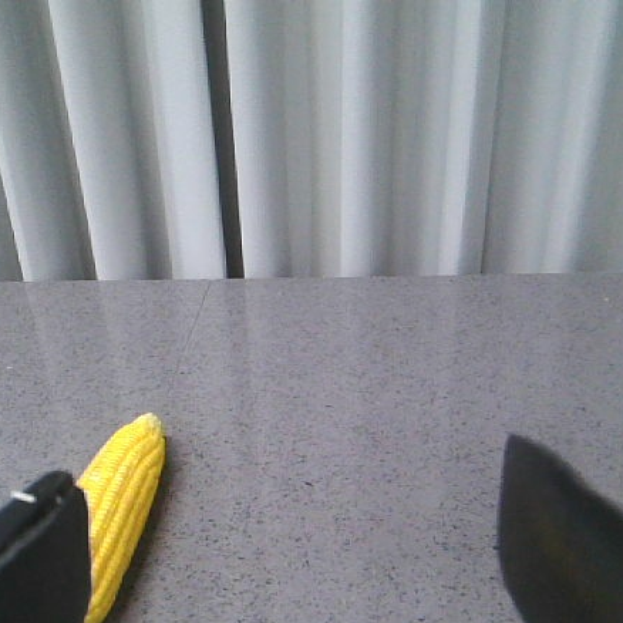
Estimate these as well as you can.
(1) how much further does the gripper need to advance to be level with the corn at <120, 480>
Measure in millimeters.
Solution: 268
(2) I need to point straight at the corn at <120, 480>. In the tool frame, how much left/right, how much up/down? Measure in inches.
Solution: left: 4.1 / down: 6.6
